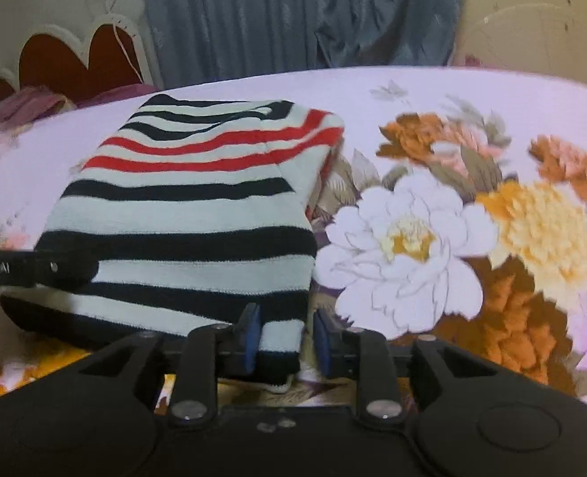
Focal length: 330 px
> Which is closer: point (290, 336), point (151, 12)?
point (290, 336)
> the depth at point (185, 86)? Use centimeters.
145.7 centimeters
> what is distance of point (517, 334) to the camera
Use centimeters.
15.2 centimeters
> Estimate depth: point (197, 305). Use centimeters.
15.6 centimeters
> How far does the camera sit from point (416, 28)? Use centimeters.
109.6 centimeters
